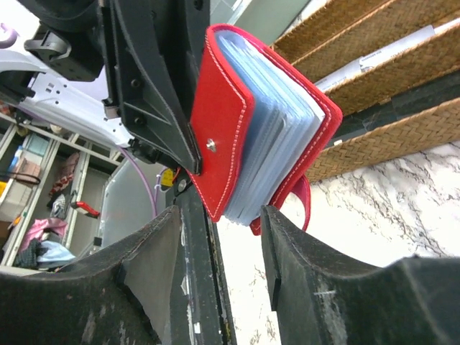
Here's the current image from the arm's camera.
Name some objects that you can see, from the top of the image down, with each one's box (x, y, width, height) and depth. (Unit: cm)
brown woven basket: [293, 0, 167, 82]; 34.1 cm
brown woven basket: [273, 0, 117, 63]; 42.9 cm
brown woven basket: [326, 24, 134, 92]; 28.3 cm
light blue cloth: [216, 30, 109, 196]; 12.1 cm
brown woven basket: [306, 98, 154, 84]; 25.4 cm
pink cloth: [19, 218, 49, 34]; 211.2 cm
light blue cloth: [37, 241, 38, 22]; 187.5 cm

